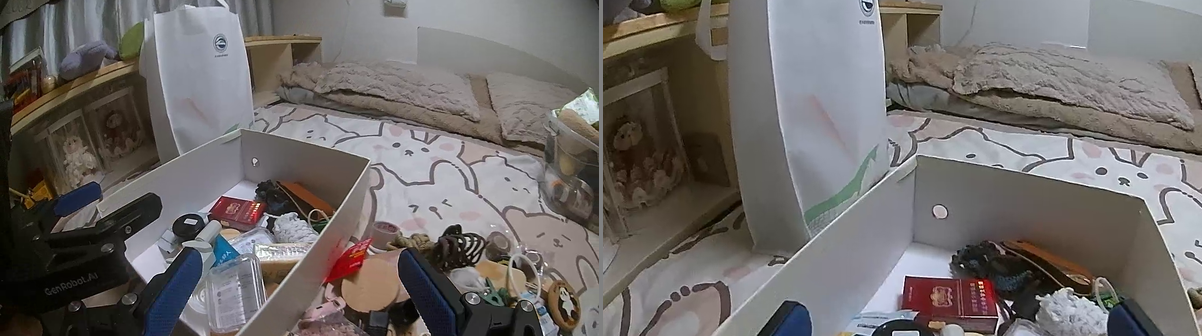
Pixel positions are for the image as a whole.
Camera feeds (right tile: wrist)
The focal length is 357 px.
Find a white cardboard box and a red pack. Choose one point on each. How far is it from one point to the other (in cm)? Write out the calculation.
White cardboard box: pixel (856, 223), depth ≈ 28.6 cm
Red pack: pixel (952, 298), depth ≈ 32.4 cm
Offset across the image ≈ 10.7 cm
Depth offset = 32.4 - 28.6 = 3.8 cm
Straight-line distance = √(offset across the image² + depth offset²) = √(10.7² + 3.8²) = 11.4 cm
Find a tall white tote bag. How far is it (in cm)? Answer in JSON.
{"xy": [803, 83], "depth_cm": 32.7}
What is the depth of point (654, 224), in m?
0.365
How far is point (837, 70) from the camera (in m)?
0.364
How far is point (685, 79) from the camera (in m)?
0.388
